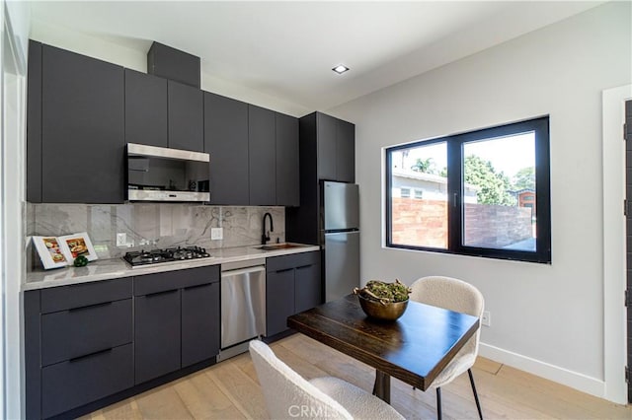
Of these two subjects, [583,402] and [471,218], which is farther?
[471,218]

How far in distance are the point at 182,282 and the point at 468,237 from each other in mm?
2494

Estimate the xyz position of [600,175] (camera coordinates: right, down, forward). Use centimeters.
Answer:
(193, -24, 188)

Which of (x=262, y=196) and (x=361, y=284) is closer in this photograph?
(x=262, y=196)

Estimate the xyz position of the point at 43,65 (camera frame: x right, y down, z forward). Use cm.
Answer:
(-170, -90, 174)

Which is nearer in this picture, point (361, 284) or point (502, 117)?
point (502, 117)

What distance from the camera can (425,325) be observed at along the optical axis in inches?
52.3

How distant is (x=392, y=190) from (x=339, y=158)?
28.7 inches

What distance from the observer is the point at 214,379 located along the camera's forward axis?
7.00 ft

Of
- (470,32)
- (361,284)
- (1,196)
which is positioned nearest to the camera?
(1,196)

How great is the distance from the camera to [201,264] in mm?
2180

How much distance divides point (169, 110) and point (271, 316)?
79.1 inches

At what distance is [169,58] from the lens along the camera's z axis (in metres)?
2.36

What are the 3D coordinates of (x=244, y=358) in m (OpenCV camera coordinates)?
(-0.63, 1.31, 2.44)

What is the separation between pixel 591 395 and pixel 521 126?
199 cm

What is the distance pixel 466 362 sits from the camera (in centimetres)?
151

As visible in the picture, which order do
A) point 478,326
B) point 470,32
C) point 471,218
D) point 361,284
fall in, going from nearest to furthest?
point 478,326
point 470,32
point 471,218
point 361,284

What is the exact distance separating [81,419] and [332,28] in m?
3.16

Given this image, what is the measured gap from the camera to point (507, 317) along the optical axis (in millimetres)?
2311

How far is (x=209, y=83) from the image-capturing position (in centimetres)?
289

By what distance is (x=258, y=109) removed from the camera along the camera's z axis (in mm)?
2828

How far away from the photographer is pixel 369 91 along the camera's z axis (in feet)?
10.8

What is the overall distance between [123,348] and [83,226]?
100cm
